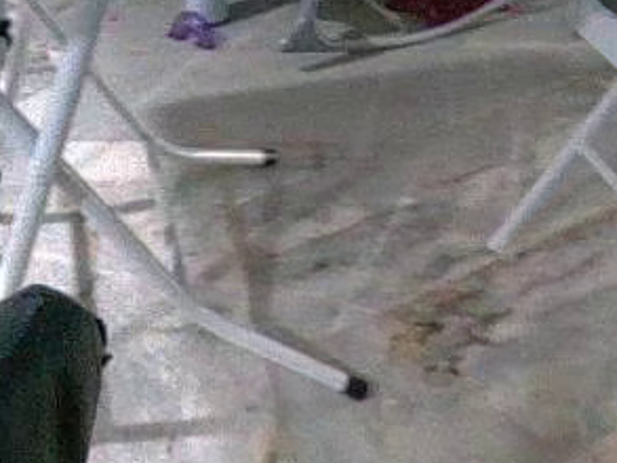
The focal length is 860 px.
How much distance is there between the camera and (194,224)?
127.4cm

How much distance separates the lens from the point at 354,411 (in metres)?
1.01

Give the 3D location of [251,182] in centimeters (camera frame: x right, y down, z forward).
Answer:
(-9.0, -7.4, 134.5)

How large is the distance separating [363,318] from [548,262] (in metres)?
0.29

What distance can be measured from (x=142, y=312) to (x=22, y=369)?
1.09 m

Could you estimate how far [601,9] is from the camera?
909mm

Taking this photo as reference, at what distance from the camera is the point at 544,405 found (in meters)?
1.02

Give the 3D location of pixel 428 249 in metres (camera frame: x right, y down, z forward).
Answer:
(0.171, 0.028, 1.232)

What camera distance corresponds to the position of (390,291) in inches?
45.92

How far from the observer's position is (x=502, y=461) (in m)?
0.96

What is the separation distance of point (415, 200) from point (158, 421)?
0.53 meters

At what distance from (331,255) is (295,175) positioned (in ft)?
0.62

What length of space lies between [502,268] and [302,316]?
0.969 ft

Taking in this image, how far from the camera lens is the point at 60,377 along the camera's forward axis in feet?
0.28

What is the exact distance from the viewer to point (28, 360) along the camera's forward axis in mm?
79

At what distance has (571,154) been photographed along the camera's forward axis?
1.14 metres

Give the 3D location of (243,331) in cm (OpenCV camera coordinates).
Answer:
(-8.0, 12.3, 102.5)
